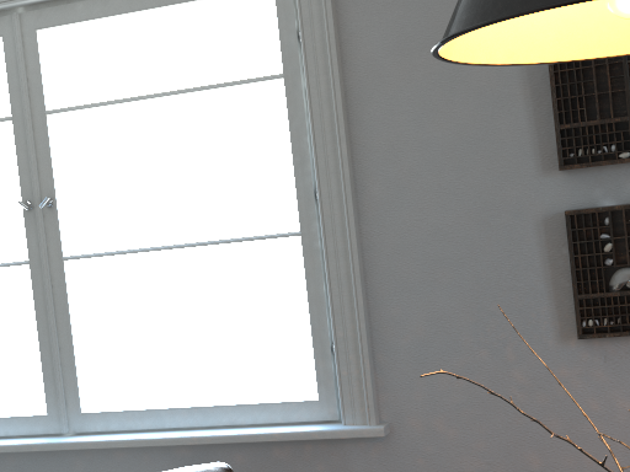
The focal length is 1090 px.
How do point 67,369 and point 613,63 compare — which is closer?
point 613,63

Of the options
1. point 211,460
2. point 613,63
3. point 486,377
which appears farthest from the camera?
point 211,460

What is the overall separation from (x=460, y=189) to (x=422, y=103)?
316 mm

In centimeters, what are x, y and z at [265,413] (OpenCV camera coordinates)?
(-18, 64, 393)

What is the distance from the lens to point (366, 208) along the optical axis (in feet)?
12.3

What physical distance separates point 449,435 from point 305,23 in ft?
4.89

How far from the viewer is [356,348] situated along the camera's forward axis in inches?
148

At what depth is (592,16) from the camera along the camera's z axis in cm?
155

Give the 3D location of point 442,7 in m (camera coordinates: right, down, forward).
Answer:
(0.42, -0.75, 3.62)

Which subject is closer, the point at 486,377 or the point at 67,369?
the point at 486,377

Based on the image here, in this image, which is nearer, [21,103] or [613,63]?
[613,63]

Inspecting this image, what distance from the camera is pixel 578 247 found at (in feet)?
11.2

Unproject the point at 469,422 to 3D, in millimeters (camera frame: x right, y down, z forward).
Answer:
(521, 628, 3644)

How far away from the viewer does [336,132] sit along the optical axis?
3733 mm

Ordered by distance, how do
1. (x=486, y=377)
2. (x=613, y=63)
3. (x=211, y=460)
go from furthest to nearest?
(x=211, y=460)
(x=486, y=377)
(x=613, y=63)

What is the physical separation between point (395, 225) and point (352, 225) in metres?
0.15

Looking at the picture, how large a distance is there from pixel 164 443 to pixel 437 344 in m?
1.08

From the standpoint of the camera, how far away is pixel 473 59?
4.93 feet

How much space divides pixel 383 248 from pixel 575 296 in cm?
67

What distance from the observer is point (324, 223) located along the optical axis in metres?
3.78

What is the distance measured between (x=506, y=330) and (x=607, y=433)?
1.52 feet

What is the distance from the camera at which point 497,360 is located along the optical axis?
11.8 ft

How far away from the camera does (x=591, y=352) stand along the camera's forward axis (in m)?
3.50
